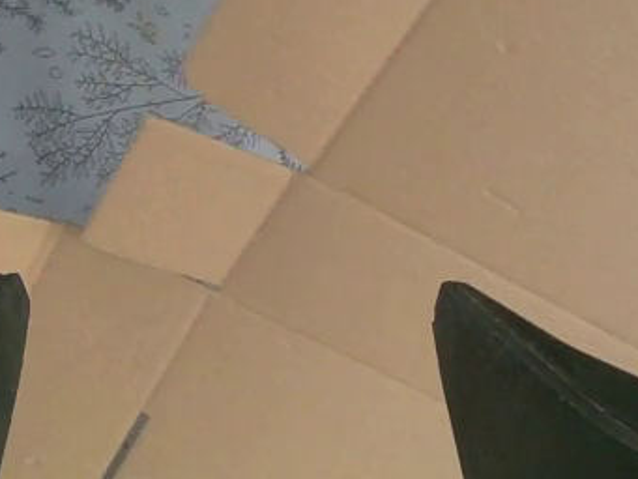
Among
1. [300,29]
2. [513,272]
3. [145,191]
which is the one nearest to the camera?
[300,29]

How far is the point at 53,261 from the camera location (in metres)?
0.260

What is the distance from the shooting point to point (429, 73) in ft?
0.833

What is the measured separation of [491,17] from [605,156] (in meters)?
0.063

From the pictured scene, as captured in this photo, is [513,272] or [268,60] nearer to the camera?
[268,60]

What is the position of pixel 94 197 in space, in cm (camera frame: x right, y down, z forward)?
(-11.4, -2.1, 39.7)

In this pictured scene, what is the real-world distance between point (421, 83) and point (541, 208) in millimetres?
63

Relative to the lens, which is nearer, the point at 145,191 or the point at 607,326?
the point at 145,191

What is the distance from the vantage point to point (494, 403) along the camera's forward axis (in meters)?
0.119

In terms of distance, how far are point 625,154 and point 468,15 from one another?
0.241 feet

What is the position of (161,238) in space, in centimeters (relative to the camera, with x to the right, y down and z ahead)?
(-5.4, -0.1, 27.3)

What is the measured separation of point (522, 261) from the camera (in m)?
0.290

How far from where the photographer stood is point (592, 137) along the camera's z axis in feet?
0.884

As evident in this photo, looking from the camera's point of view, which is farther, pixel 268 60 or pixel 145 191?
pixel 145 191

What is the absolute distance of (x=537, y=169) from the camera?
0.274 m

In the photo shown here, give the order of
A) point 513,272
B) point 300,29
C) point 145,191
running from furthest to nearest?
point 513,272 > point 145,191 > point 300,29

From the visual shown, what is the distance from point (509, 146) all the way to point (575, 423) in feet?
0.618

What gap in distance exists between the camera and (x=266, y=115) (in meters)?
0.252

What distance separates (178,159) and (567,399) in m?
0.189

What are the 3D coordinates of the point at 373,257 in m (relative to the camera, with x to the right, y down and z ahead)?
(0.018, 0.006, 0.283)

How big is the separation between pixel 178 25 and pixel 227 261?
20.2 centimetres

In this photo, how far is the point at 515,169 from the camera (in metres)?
0.273

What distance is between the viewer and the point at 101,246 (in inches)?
10.46
